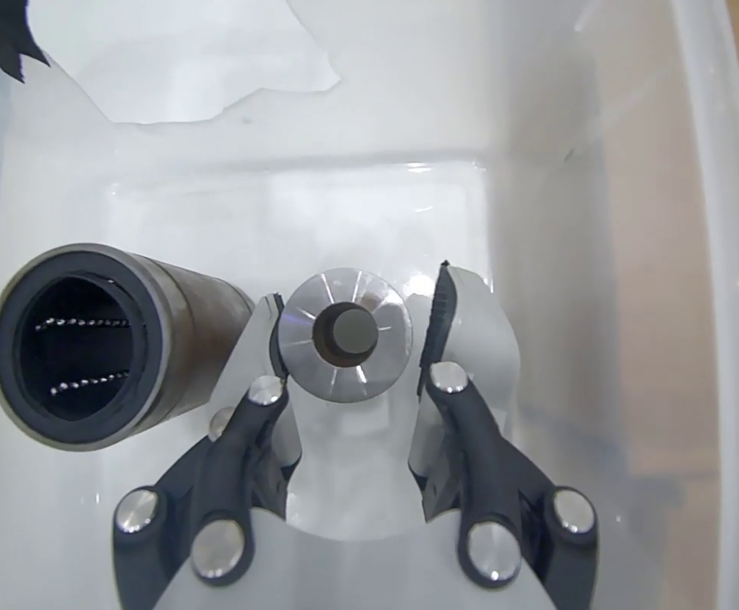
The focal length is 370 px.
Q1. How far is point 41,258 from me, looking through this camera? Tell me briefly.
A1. Point 41,258 has a depth from the camera of 3.6 in.

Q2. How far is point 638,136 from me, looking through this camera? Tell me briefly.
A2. Point 638,136 has a depth from the camera of 2.8 in.

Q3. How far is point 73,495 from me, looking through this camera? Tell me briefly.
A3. Point 73,495 has a depth from the camera of 6.1 in.

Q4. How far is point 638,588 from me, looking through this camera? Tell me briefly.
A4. Point 638,588 has a depth from the camera of 2.8 in.

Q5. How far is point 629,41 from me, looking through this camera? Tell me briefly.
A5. Point 629,41 has a depth from the camera of 2.7 in.

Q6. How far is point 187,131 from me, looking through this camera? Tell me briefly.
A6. Point 187,131 has a depth from the camera of 5.2 in.

